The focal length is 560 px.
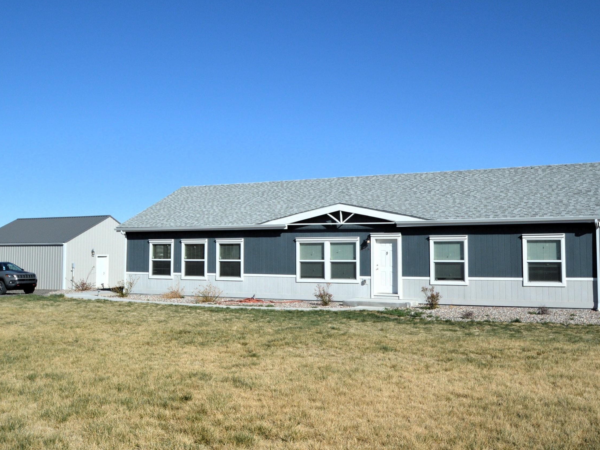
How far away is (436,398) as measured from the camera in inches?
281

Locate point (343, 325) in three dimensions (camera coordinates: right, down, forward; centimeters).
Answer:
(112, 257, 1449)

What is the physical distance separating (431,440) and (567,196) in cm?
1612

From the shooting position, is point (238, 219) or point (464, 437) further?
point (238, 219)

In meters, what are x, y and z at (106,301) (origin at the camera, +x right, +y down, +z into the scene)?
(-7.36, 2.90, 21.63)

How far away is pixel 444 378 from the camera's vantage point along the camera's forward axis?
8.20 metres

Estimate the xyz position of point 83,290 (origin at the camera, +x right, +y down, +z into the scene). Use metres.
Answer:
(-11.35, 3.43, 29.85)

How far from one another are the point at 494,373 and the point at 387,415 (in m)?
2.79

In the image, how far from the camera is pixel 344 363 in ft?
30.9

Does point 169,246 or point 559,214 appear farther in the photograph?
point 169,246

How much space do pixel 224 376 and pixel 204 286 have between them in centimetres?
1471

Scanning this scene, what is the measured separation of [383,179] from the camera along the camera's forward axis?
25061mm

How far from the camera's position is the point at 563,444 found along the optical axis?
213 inches

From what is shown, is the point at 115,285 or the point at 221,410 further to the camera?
the point at 115,285

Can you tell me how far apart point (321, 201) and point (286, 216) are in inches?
91.2

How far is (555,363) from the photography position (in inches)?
360

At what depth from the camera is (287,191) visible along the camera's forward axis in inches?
1018

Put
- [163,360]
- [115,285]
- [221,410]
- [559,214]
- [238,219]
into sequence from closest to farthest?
[221,410], [163,360], [559,214], [238,219], [115,285]

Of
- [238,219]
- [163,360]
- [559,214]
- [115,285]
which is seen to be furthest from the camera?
[115,285]

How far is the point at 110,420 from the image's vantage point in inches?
253

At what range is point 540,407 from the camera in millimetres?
6650

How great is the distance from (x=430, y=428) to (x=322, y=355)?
14.2 feet

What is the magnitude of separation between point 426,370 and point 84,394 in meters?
4.99
